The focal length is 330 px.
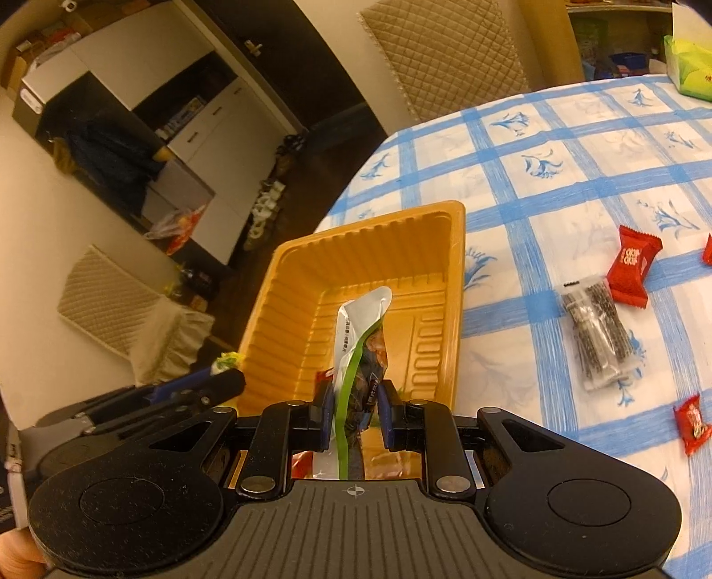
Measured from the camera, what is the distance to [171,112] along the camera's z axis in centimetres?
190.0

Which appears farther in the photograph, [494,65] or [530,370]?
[494,65]

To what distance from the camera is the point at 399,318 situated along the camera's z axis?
320 millimetres

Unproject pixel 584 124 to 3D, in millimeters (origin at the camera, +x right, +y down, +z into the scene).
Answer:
(304, -244, 314)

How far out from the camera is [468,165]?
382mm

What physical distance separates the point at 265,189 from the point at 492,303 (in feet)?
7.92

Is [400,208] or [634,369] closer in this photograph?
[634,369]

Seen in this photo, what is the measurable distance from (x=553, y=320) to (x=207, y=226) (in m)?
2.08

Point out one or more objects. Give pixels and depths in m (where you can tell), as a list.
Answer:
- bigger red packet (629, 267): 0.194 m
- small red candy (691, 423)

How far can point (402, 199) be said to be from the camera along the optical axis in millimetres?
411

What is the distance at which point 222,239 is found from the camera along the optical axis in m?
2.03

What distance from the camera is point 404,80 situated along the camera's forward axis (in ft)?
2.92

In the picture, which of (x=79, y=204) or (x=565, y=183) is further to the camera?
(x=79, y=204)

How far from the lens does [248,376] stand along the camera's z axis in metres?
0.31

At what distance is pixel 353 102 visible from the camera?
260.3 centimetres

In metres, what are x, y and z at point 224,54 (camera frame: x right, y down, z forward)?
(-1.136, -2.205, 2.100)

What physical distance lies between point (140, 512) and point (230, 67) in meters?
3.25

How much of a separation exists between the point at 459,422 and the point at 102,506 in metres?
0.09
